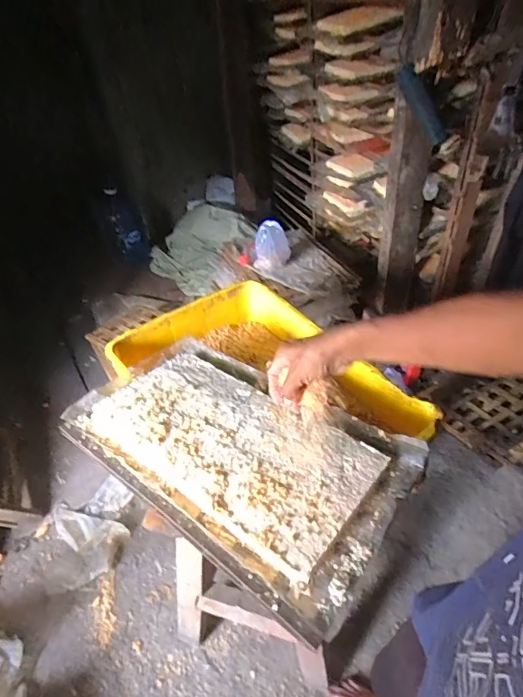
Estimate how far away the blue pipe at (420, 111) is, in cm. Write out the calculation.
Endpoints: (401, 66), (442, 143)
Actual size ≈ 25.0 cm
Size in pixels = √((442 − 401)² + (143 − 66)²) = 87 px
Focal length ≈ 430 px
Depth = focal length × actual size / size in pixels = 430 × 25.0 / 87 = 123.6 cm
